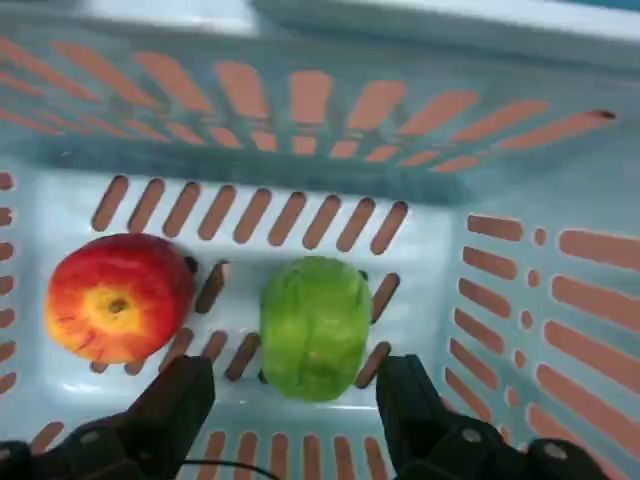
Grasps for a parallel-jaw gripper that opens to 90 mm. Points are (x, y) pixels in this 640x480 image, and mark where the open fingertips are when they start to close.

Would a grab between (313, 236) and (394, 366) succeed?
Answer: No

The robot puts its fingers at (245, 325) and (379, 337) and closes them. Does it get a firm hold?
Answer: Yes

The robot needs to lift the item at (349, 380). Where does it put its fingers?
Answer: [[241, 337], [390, 314]]

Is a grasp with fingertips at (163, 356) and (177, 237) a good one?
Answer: Yes

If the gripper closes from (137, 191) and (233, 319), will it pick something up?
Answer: No

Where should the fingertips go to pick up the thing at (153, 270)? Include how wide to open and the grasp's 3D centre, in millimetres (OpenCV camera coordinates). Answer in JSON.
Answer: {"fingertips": [[85, 223], [178, 353]], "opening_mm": 88, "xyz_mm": [-105, 26, 213]}

